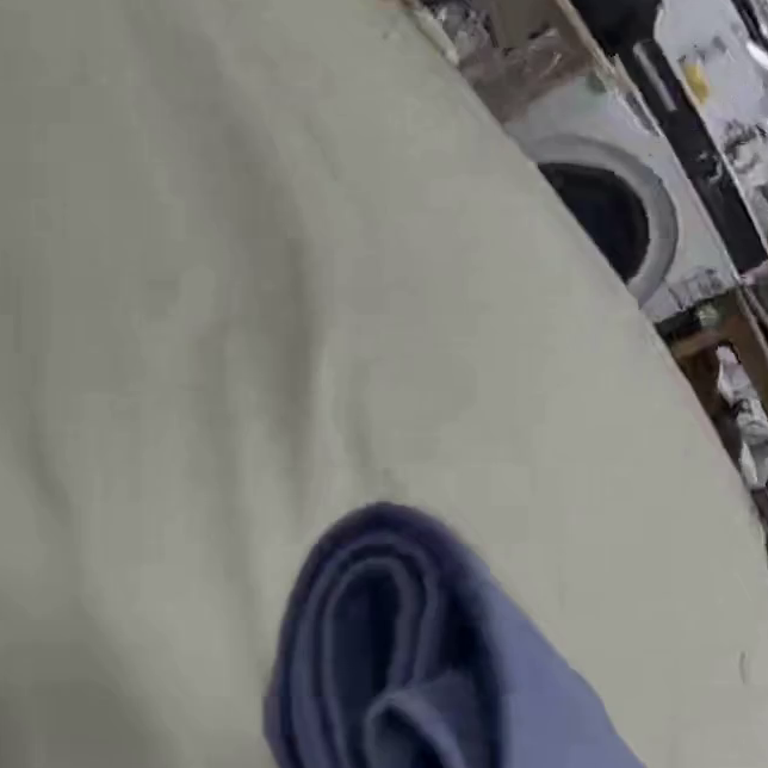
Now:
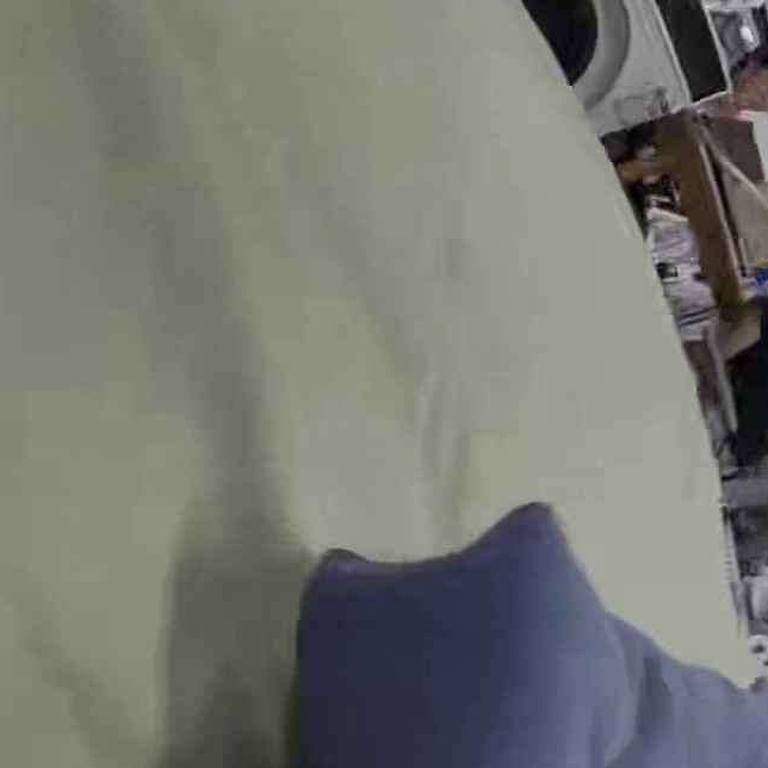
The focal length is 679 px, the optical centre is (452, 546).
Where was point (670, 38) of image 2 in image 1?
[712, 220]
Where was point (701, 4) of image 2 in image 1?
[736, 185]
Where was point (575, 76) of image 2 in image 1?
[629, 269]
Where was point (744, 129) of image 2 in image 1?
out of view
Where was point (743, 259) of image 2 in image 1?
out of view
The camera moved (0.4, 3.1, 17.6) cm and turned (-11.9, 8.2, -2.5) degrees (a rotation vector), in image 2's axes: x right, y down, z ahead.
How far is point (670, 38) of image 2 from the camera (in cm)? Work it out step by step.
Same point in image 1: (712, 220)
Lens distortion: too large to triangulate
Depth by eye ≈ 99.1 cm
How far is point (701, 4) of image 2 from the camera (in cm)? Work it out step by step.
Same point in image 1: (736, 185)
Lens distortion: too large to triangulate
Depth by eye ≈ 92.5 cm
